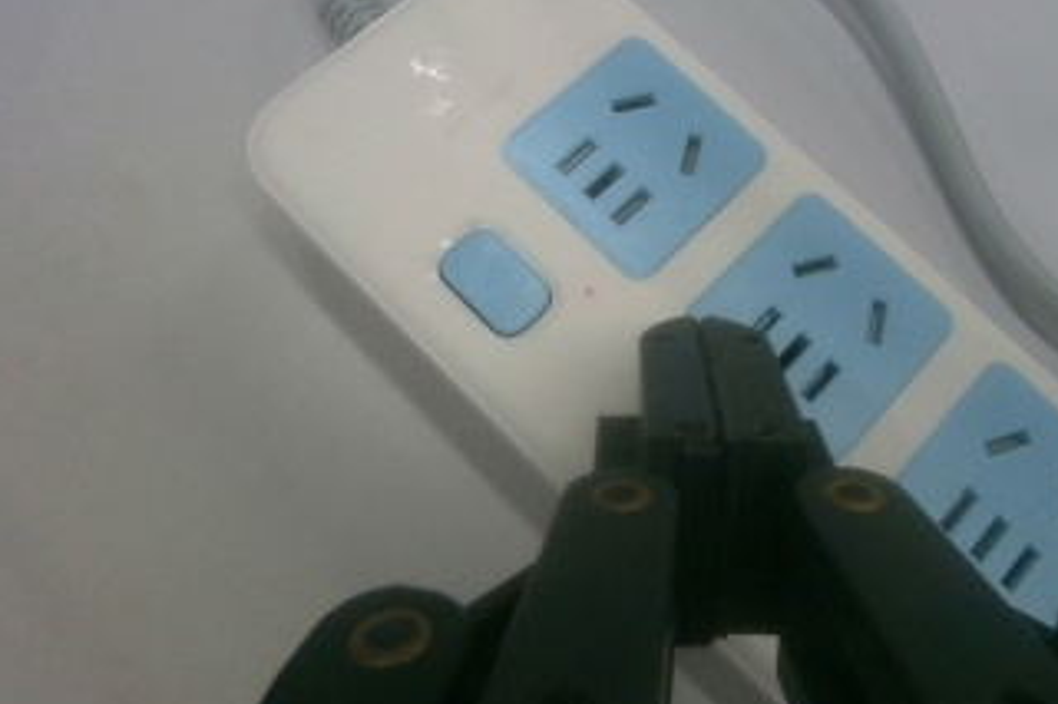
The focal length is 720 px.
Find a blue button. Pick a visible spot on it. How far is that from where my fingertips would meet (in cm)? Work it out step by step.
Where the fingertips would meet: at (689, 385), depth ≈ 11.2 cm
Blue button: at (504, 292), depth ≈ 11.4 cm
Forward = object depth − fingertip depth = 11.4 − 11.2 = 0.2 cm
Right of the fingertips ≈ -2.9 cm
Down from the fingertips ≈ -1.5 cm
Distance = √(forward² + right² + down²) = √(0.2² + (-2.9)² + (-1.5)²) = 3.3 cm
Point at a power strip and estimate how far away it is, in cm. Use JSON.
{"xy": [524, 170], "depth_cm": 12.0}
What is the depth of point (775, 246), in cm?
12.0
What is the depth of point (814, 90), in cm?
16.2
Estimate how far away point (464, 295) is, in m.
0.11
